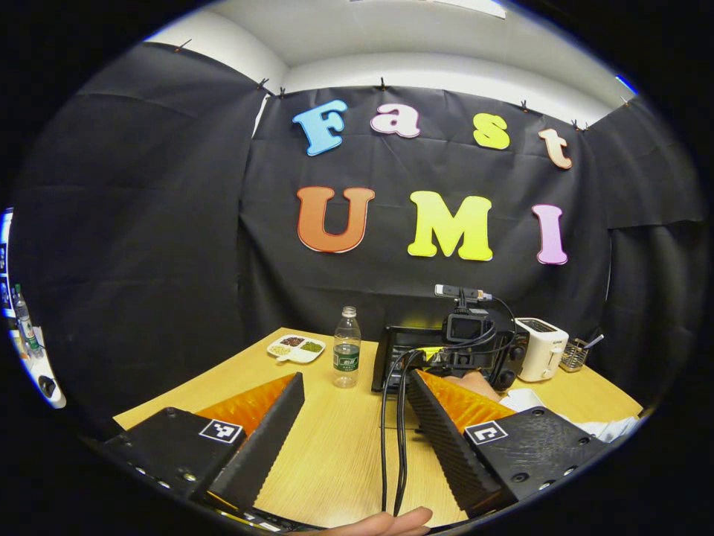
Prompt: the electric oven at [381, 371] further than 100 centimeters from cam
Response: No.

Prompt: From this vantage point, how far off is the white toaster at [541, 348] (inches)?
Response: Around 15.5 inches.

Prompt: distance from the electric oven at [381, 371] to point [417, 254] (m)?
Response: Around 0.530 meters.

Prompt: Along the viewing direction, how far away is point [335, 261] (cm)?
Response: Around 86.6 centimeters.

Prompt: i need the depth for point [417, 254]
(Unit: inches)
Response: Around 33.1 inches.

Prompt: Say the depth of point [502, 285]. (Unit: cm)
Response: Around 77.5 centimeters.

